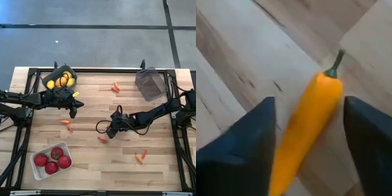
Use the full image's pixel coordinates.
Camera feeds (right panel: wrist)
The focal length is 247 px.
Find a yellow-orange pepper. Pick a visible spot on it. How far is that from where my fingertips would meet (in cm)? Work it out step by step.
Where the fingertips would meet: at (316, 106), depth ≈ 10.9 cm
Yellow-orange pepper: at (306, 121), depth ≈ 10.5 cm
Forward = object depth - fingertip depth = 10.5 - 10.9 = -0.4 cm
Right of the fingertips ≈ -0.5 cm
Down from the fingertips ≈ 0.6 cm
Distance = √(forward² + right² + down²) = √((-0.4)² + (-0.5)² + 0.6²) = 0.9 cm
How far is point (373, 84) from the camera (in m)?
0.11
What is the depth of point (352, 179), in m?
0.10
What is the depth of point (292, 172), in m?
0.11
